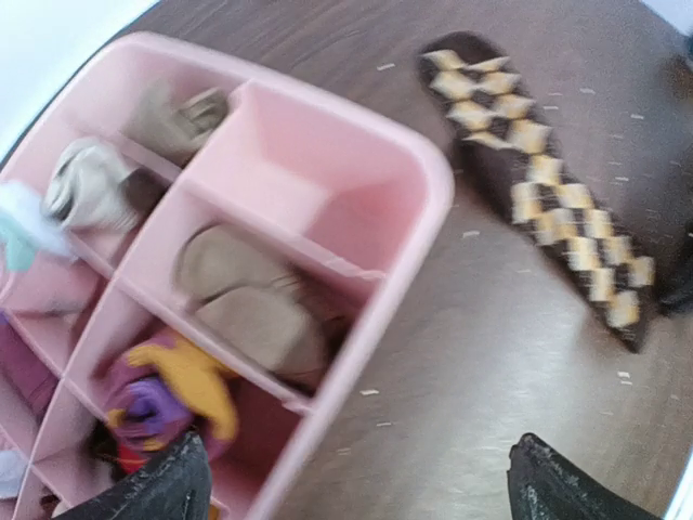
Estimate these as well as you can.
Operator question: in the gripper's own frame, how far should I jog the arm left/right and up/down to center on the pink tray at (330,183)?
left 1.8 centimeters / up 4.5 centimeters
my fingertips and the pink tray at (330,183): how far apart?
16.6 centimeters
